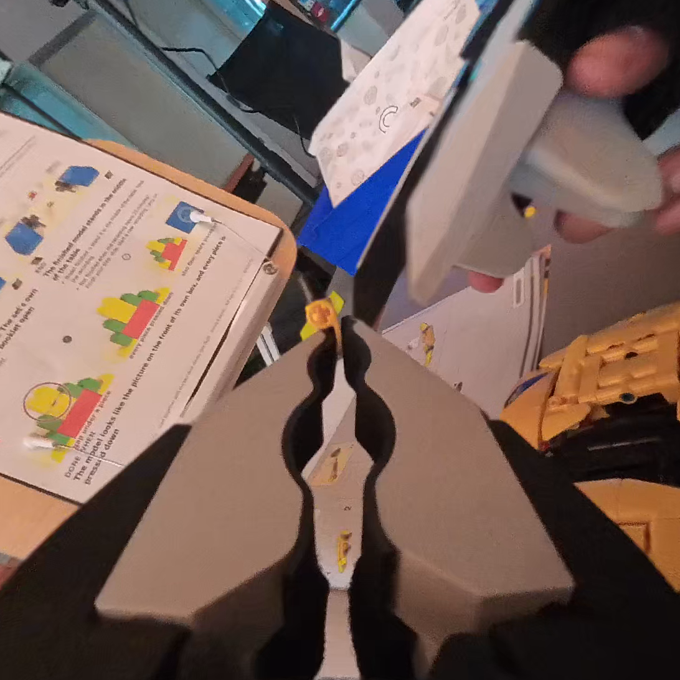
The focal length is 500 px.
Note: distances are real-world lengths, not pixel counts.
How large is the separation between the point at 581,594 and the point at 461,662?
0.020 metres

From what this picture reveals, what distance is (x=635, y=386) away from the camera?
200mm

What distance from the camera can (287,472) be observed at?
0.272ft

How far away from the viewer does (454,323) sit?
417 millimetres

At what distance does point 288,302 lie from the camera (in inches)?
54.80

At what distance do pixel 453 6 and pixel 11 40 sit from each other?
4.670m

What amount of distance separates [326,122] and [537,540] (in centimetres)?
63.5

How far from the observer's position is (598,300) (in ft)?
1.004

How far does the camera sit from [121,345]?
1.266ft

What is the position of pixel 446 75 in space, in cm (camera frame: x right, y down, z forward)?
(10.6, -25.9, 51.4)

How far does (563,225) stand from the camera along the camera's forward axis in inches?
7.60

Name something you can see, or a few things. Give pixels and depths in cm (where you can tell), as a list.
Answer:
- blue bin [357, 217]: 53.7 cm
- tilted document stand [8, 294]: 38.6 cm
- short yellow beam [337, 303]

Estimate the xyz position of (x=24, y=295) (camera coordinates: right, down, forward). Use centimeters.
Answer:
(-23.9, -3.2, 38.9)

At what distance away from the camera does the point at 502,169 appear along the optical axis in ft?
0.403
